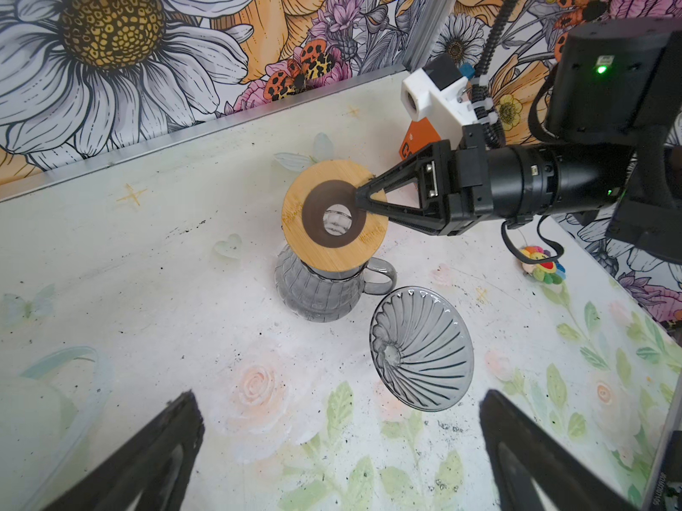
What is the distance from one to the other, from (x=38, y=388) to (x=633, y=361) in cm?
74.6

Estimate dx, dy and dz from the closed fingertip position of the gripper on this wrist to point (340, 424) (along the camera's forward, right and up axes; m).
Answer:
(0.217, 0.000, -0.120)

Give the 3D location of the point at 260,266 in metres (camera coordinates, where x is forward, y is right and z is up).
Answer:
(0.364, -0.101, -0.012)

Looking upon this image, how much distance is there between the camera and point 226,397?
0.299 meters

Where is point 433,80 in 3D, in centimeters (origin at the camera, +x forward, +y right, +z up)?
(24.9, 8.2, 14.5)

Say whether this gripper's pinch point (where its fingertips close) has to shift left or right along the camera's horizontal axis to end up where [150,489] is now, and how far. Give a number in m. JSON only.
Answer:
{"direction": "left", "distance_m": 0.050}

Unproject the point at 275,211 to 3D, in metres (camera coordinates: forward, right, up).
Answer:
(0.402, -0.092, 0.059)

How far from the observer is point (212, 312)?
12.95 inches

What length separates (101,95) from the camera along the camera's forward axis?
0.341 m

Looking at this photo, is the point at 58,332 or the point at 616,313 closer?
the point at 58,332

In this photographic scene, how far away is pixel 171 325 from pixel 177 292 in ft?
0.117

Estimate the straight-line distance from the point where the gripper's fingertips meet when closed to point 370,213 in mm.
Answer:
187

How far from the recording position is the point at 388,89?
58.2 cm

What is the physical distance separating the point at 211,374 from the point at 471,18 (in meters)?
0.721

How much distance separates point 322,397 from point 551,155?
303mm

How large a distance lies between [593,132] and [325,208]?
21.0cm

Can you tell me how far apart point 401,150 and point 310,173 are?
0.284m

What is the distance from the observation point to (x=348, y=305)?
1.102 feet

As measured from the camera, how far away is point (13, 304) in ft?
0.945

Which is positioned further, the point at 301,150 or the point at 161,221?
the point at 301,150

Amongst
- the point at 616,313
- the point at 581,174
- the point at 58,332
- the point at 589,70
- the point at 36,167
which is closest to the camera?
the point at 589,70

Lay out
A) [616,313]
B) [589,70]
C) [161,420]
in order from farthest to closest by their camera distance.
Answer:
[616,313]
[589,70]
[161,420]

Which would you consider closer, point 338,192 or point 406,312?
point 338,192

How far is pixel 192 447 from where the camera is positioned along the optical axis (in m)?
0.091

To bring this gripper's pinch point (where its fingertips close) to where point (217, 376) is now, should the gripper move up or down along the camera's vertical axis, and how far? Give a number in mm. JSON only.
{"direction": "down", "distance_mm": 70}

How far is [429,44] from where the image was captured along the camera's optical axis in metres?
0.629

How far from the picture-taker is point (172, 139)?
0.423 meters
